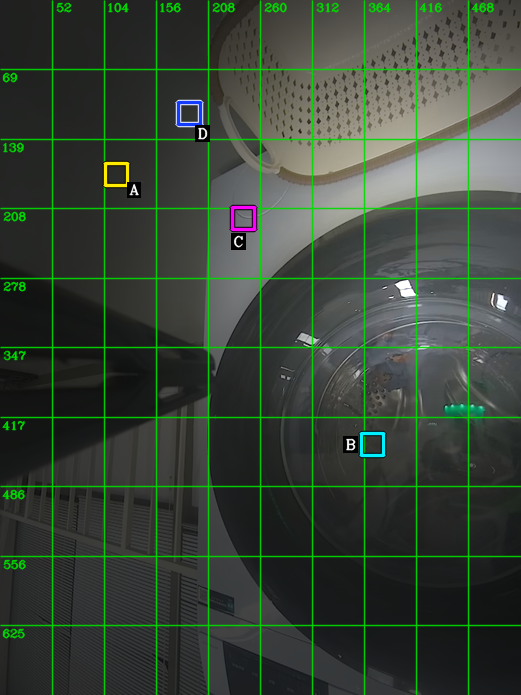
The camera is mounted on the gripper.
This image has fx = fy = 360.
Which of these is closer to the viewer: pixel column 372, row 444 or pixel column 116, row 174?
pixel column 372, row 444
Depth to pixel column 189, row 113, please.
around 503 mm
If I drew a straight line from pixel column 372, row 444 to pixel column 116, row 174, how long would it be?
around 587 mm
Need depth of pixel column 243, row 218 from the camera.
around 535 mm
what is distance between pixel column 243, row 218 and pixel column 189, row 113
around 151 mm
